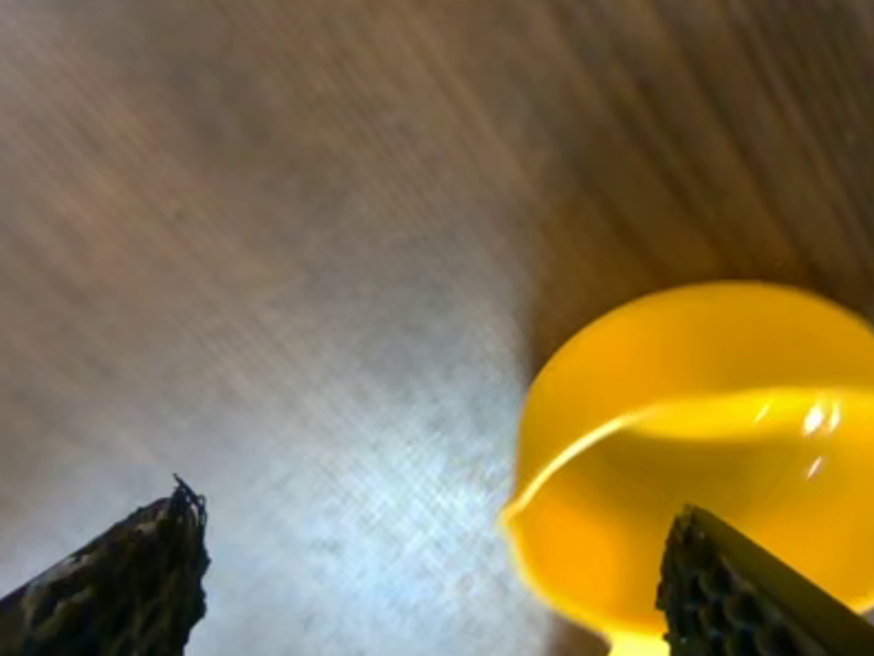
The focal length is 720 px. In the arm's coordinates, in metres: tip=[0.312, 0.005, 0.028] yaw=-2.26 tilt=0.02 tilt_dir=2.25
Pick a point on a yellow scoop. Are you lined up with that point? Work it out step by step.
Yellow scoop: at (672, 439)
Going straight down, the gripper lands at: (442, 369)
Gap right in the image ≈ 0.043 m
Gap up in the image ≈ -0.011 m
Image right, in the arm's axes = (cos(yaw), sin(yaw)) = (cos(-2.26), sin(-2.26)) = (-0.636, -0.772)
Image up, in the arm's axes = (-sin(yaw), cos(yaw)) = (0.772, -0.636)
Move = gap right * image right + gap up * image up = 0.043 * (-0.636, -0.772) + (-0.011) * (0.772, -0.636) = (-0.036, -0.026) m
Target = tip + move = (0.312, 0.005) + (-0.036, -0.026) = (0.276, -0.021) m
Distance to move = sqrt((-0.036)^2 + (-0.026)^2) = 0.044 m
Lined up (within 0.02 m)? 0.044 >= 0.02, so no
